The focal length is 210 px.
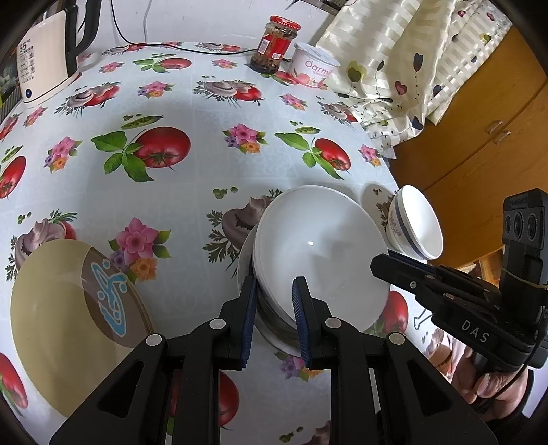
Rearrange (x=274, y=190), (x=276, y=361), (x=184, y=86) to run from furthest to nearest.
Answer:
(x=184, y=86) → (x=274, y=190) → (x=276, y=361)

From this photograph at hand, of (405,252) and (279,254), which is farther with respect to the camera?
(405,252)

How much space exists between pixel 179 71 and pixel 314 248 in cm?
37.4

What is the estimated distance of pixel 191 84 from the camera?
263 mm

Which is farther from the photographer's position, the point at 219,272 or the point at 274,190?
the point at 274,190

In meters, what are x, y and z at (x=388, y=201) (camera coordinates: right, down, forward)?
(0.197, -0.049, 0.318)

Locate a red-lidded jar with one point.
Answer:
[274,45]

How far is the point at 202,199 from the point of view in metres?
0.195

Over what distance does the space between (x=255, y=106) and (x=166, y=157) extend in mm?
172

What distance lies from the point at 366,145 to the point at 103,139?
438 mm

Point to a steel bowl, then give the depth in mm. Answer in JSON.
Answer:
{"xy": [274, 322], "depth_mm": 139}

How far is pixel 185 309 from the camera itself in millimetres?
150

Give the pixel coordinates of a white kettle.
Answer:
[45,58]

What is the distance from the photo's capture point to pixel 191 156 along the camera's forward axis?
209 mm

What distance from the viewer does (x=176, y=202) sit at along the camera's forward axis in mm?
183

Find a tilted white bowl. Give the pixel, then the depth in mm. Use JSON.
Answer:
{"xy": [319, 246], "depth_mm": 185}

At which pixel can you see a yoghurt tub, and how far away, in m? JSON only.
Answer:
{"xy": [315, 65], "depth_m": 0.346}

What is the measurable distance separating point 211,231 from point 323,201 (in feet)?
0.332

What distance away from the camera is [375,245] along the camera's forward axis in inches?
6.58

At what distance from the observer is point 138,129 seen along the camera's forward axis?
0.196m

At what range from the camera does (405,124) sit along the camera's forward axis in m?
0.493

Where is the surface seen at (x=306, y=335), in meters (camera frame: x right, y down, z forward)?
(0.013, 0.041, 0.074)
